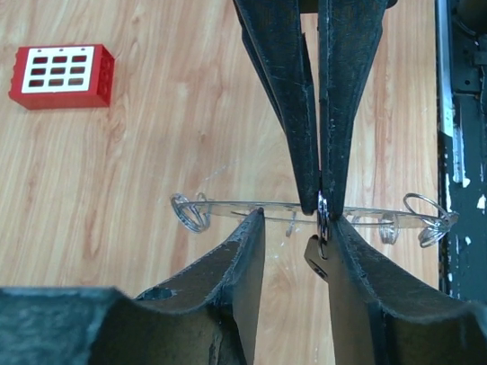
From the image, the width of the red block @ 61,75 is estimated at 6.7 centimeters.
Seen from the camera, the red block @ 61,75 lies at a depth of 42.3 centimeters.
